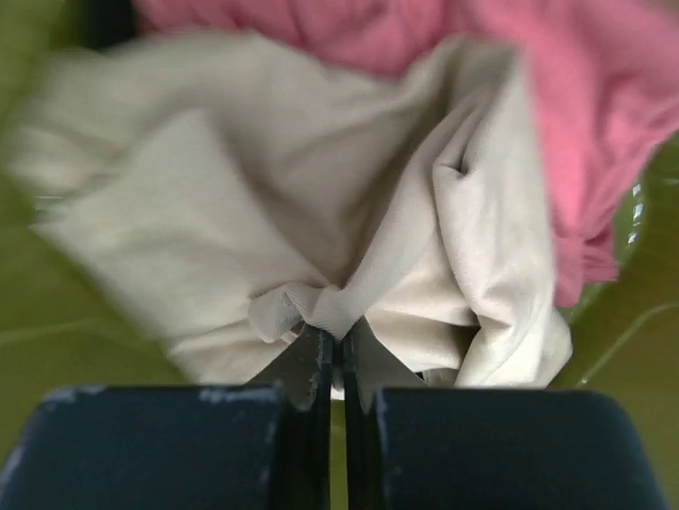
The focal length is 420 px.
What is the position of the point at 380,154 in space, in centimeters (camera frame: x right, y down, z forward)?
(1.9, -4.7, 19.7)

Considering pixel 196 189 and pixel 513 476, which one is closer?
pixel 513 476

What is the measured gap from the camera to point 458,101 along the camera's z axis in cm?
17.3

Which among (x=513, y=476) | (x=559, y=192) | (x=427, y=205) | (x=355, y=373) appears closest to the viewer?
(x=513, y=476)

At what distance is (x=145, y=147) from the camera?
7.09 inches

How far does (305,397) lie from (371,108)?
157mm

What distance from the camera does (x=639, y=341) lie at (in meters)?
0.255

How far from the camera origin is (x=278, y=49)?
0.189m

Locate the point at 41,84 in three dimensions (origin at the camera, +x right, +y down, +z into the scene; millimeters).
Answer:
(-138, -79, 193)

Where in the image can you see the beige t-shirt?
[264, 223]

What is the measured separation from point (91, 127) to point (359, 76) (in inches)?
4.94

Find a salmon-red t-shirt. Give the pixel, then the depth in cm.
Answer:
[595,95], 18.9 cm

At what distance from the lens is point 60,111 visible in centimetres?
19.1

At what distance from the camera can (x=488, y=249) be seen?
0.155 m

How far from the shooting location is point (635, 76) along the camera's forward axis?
178 mm

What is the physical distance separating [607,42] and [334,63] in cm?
11.7

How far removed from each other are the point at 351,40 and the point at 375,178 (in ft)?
0.211

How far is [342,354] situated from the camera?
101mm

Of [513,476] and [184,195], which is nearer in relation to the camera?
[513,476]
